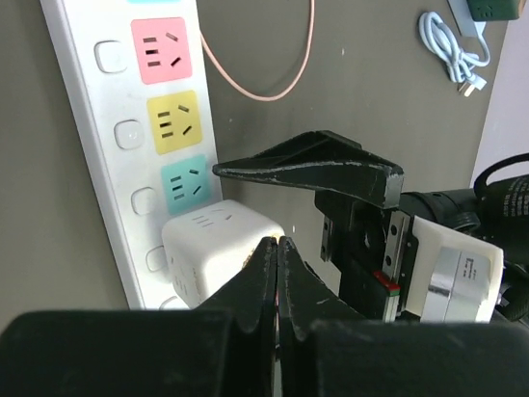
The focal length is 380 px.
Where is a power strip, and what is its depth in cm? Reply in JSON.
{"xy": [122, 22], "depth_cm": 19.4}
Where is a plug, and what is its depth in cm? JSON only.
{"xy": [476, 81], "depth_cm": 58.9}
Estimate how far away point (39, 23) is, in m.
0.194
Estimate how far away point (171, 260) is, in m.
0.231
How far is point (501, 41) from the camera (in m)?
0.709
